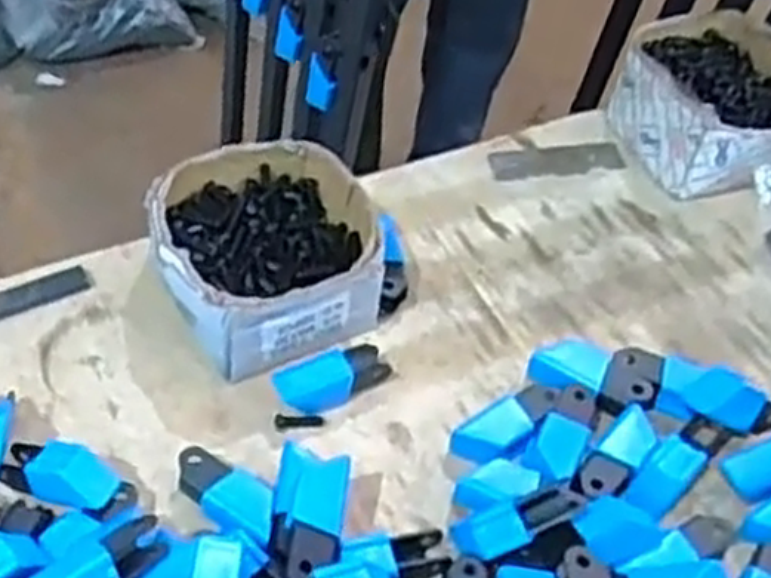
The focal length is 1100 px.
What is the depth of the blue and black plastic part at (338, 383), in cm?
78.9
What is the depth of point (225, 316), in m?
0.824
